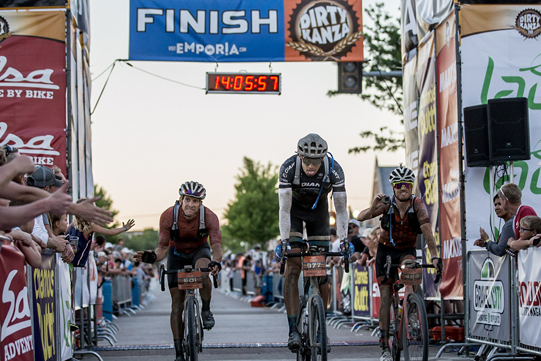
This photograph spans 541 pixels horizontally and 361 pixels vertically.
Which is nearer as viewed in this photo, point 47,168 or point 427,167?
point 47,168

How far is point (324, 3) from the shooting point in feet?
59.0

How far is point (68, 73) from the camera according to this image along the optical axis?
13485 mm

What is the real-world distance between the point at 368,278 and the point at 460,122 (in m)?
4.90

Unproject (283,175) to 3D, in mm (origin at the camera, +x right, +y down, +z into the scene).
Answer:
(135, -50, 8157)

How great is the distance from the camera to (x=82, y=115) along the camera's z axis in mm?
15310

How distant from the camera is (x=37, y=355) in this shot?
691 cm

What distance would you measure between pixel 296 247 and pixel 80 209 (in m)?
3.48

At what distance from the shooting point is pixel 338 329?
54.4 feet

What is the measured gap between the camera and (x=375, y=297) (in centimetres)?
1552

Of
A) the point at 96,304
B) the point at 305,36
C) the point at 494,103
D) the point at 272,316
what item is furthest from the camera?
the point at 272,316

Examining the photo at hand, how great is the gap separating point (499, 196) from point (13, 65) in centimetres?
813

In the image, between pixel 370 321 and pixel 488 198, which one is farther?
pixel 370 321

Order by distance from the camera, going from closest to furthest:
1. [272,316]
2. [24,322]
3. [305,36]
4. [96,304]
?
1. [24,322]
2. [96,304]
3. [305,36]
4. [272,316]

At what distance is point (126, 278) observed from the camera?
87.3ft

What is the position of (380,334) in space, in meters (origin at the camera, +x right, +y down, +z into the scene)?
(1.20, 1.67, 8.81)

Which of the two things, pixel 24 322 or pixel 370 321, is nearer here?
pixel 24 322

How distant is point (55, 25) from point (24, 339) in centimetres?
841

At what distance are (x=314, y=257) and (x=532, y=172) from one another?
614 centimetres

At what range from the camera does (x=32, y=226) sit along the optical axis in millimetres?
7607

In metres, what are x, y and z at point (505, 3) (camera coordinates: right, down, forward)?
(3.72, -2.80, 12.88)

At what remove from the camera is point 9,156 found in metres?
8.09

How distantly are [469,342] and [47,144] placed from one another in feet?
23.9
